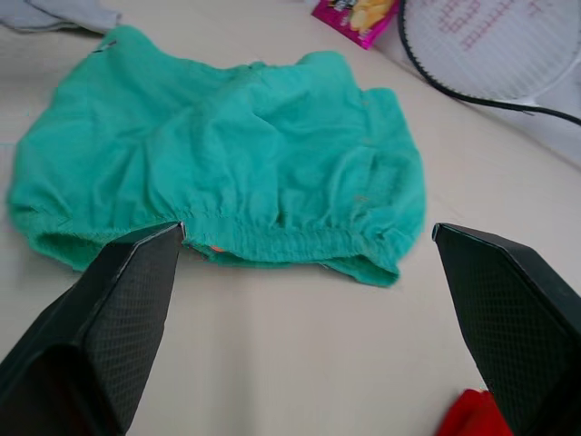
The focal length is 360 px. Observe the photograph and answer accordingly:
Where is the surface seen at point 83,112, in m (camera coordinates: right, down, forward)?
(-0.147, -0.072, 0.252)

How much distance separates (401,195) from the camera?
11.18 inches

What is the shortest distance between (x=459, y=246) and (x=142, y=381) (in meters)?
0.079

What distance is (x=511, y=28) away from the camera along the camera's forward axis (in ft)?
1.910

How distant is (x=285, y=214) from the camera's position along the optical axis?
0.781ft

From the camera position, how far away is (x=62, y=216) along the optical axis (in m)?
0.188

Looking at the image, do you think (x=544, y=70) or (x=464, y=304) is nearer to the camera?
(x=464, y=304)

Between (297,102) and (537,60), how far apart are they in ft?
1.578

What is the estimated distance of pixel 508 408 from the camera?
0.221 ft

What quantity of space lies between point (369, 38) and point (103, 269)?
2.554 ft

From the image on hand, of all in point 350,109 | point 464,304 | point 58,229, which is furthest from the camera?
point 350,109

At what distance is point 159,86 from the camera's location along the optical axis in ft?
0.989

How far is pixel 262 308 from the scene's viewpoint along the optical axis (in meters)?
0.205

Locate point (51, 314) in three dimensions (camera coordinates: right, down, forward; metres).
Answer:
(-0.040, 0.017, 0.059)

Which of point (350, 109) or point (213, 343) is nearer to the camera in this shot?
point (213, 343)

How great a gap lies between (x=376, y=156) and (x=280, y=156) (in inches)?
3.93

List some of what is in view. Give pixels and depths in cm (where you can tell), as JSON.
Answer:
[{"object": "socks", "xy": [64, 14]}, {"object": "shorts", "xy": [228, 163], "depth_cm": 23.5}]

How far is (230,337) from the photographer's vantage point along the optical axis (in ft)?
0.620
